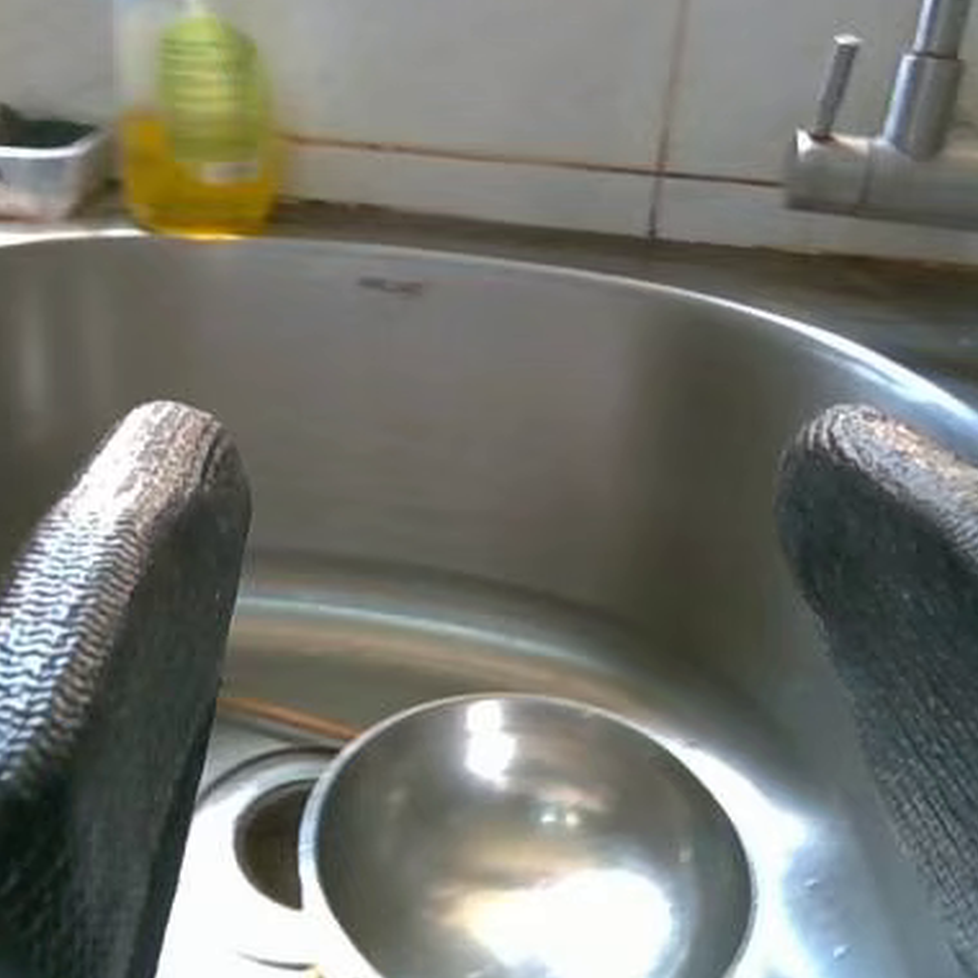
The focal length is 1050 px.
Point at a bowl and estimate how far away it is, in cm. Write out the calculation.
Pixel: (500, 837)
Opposite edges: (299, 840), (737, 840)
Apparent span = 737 − 299 = 438 px
Physical span ≈ 14.6 cm
Depth = focal length × physical span ÷ apparent span = 1050 × 14.6 ÷ 438 = 35.0 cm
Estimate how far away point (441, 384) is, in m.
0.476
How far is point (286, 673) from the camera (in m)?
0.486
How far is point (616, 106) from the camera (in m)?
0.483
